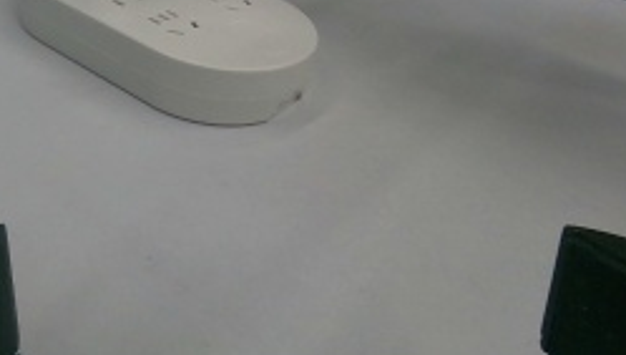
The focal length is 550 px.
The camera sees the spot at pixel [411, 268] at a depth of 22 centimeters.
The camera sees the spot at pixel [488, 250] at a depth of 24 centimeters.
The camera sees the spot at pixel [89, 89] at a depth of 25 centimeters.
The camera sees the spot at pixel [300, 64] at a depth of 26 centimeters.
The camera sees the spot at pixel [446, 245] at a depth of 23 centimeters.
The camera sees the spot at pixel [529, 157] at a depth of 30 centimeters.
